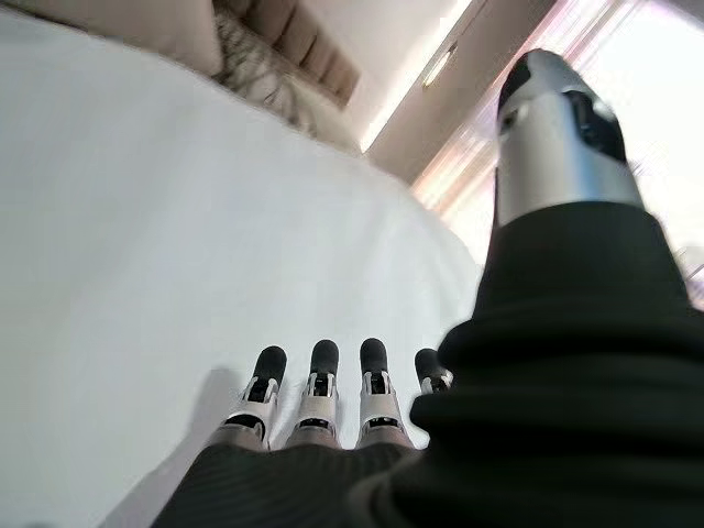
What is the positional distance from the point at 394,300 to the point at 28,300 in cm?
20.0

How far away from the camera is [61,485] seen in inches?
4.29

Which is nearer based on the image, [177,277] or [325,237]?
[177,277]

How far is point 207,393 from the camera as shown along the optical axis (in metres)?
0.140

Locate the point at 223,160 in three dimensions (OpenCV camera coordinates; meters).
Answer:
(-0.095, -0.084, 0.272)

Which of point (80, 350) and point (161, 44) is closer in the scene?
point (80, 350)

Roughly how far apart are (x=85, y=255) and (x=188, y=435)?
0.100 meters

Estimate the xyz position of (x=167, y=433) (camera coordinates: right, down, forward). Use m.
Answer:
(-0.065, 0.062, 0.127)

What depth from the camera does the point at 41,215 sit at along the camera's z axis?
171 millimetres

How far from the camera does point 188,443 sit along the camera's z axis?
12.7 centimetres

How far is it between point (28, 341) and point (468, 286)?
35.2 cm

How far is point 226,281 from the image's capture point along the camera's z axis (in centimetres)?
18.3

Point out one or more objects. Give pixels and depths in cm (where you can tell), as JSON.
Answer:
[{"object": "duvet", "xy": [166, 220], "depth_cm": 19.7}, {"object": "pillow", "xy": [132, 23]}, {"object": "padded headboard", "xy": [303, 50]}]

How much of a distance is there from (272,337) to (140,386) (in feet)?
0.188

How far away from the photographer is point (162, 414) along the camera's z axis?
13.0 cm

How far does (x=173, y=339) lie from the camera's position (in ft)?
0.494

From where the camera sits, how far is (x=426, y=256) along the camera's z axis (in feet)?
1.206

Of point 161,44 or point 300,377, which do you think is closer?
point 300,377
